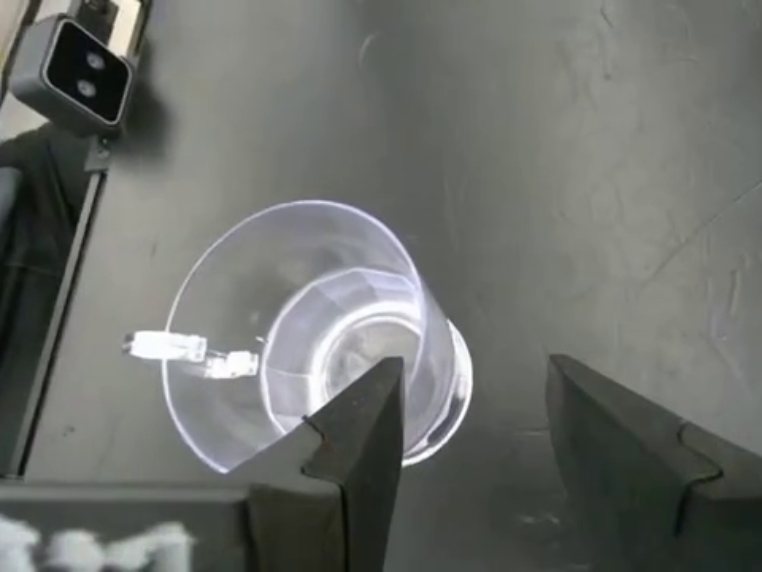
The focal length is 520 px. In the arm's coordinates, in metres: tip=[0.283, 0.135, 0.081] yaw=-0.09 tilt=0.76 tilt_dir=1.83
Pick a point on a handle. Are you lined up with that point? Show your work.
Handle: at (156, 347)
Where the gripper would land, going straight down: (527, 414)
Offset right in the picture: about -0.091 m
Offset up in the picture: about 0.013 m
Picture right, in the arm's axes = (cos(yaw), sin(yaw)) = (cos(-0.09), sin(-0.09)) = (0.996, -0.090)
Picture up, in the arm's axes = (-sin(yaw), cos(yaw)) = (0.090, 0.996)
Move = offset right * picture right + offset up * picture up = -0.091 * (0.996, -0.090) + 0.013 * (0.090, 0.996) = (-0.089, 0.021) m
Goal = tip + move = (0.283, 0.135) + (-0.089, 0.021) = (0.194, 0.156) m
Distance to move = sqrt((-0.089)^2 + 0.021^2) = 0.091 m
Lined up (within 0.02 m)? 0.091 >= 0.02, so no
